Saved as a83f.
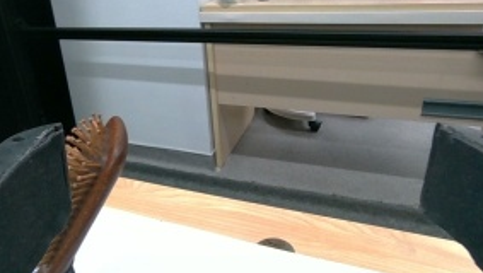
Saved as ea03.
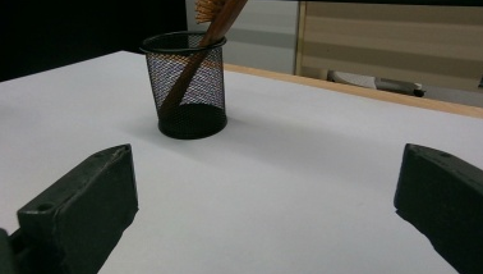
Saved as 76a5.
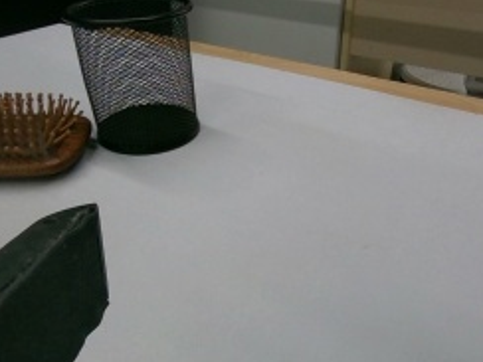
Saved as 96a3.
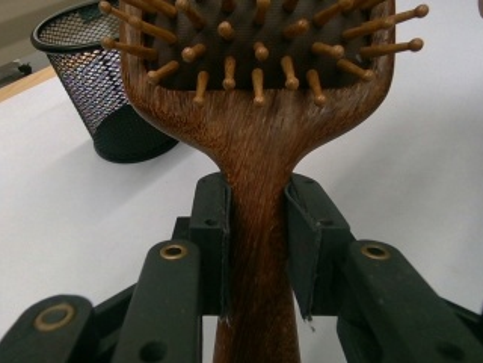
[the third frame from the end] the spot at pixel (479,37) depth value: 4 ft
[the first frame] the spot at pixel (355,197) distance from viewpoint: 5 ft
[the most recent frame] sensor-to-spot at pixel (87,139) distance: 1 ft
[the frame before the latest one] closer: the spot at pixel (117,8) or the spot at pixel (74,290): the spot at pixel (74,290)
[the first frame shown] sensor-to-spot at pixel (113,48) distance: 5 ft
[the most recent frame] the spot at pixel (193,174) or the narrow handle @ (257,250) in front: the narrow handle @ (257,250)
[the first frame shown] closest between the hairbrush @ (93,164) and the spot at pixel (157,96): the hairbrush @ (93,164)
